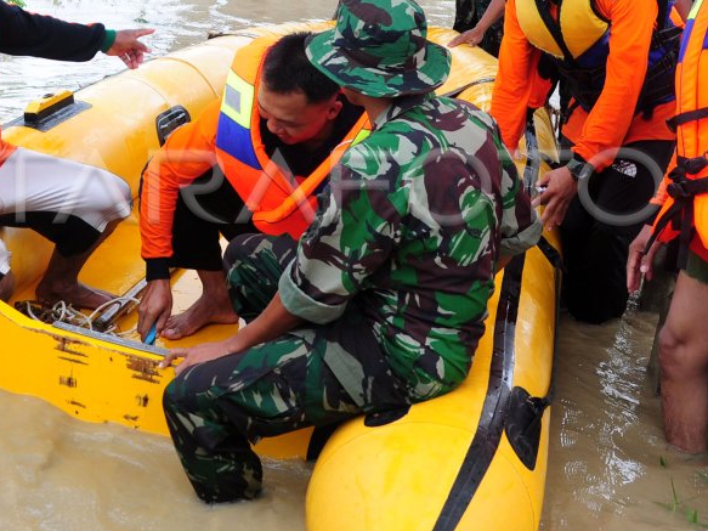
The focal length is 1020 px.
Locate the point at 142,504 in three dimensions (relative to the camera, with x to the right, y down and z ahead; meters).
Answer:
(-0.55, 0.62, 2.64)

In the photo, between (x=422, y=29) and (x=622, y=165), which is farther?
(x=622, y=165)

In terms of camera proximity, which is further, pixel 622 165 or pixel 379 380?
pixel 622 165

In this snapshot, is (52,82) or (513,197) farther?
(52,82)

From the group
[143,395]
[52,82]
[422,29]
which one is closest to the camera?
[422,29]

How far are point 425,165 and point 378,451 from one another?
676mm

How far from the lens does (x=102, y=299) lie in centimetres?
362

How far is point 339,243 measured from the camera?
7.57 feet

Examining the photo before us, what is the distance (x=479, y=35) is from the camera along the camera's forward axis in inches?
229

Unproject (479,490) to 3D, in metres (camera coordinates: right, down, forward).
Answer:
(0.27, 0.50, 2.38)

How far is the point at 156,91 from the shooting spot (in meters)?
4.30

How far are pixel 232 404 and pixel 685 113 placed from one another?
139 cm

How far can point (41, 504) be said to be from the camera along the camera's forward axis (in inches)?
101

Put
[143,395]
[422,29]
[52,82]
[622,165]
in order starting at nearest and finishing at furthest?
1. [422,29]
2. [143,395]
3. [622,165]
4. [52,82]

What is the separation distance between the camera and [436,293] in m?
2.44

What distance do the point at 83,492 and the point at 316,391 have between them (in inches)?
27.3

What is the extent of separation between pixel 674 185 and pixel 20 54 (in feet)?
7.35

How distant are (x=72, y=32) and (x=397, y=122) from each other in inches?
70.4

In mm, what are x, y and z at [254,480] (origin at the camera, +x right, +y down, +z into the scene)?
(-263, 557, 2692)

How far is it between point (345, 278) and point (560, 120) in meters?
2.33

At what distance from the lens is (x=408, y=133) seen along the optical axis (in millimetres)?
2290

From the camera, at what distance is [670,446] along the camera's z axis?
10.9 ft

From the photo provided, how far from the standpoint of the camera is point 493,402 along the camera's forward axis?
8.51ft
